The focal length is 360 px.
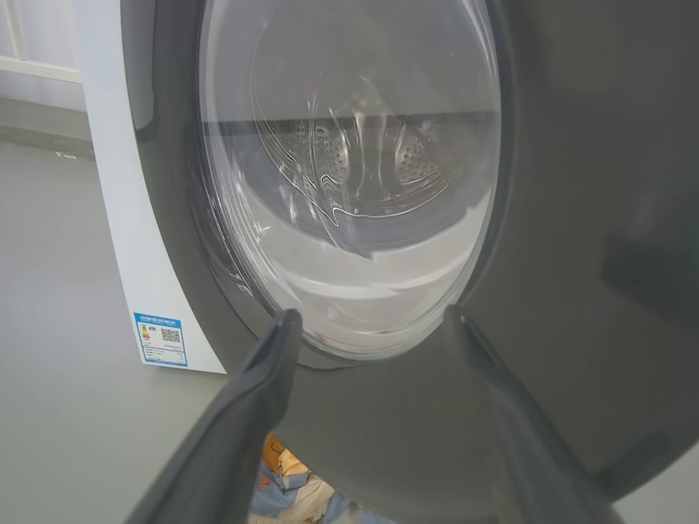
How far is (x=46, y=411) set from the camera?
21.49 inches

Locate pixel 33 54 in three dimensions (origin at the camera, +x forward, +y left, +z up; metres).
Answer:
(1.095, 0.942, 0.619)

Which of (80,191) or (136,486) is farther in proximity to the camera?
(80,191)

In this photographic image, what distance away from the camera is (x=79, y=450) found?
1.670ft

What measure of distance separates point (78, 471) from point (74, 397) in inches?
4.80

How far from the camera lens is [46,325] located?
2.183 ft

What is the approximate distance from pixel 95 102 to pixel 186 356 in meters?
0.377

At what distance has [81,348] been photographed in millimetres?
640

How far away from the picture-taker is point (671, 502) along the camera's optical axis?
1.817 feet

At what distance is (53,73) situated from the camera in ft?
3.687

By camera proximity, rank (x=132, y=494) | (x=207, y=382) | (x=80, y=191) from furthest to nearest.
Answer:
(x=80, y=191) → (x=207, y=382) → (x=132, y=494)

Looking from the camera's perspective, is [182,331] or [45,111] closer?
[182,331]

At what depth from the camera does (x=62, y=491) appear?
468mm

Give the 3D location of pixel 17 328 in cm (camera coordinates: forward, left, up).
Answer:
(65.1, 56.9, -11.4)

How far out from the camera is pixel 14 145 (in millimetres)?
1199

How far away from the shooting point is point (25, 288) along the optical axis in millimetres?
728

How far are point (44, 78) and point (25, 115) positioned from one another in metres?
0.137

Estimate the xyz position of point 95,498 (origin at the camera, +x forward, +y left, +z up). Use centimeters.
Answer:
(46.7, 31.6, -29.5)

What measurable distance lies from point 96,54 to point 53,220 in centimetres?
74.2

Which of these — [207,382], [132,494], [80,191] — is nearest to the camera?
[132,494]

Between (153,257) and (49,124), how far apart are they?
3.643 feet

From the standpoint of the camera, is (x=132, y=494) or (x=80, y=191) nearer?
(x=132, y=494)

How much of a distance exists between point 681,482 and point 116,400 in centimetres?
97.2
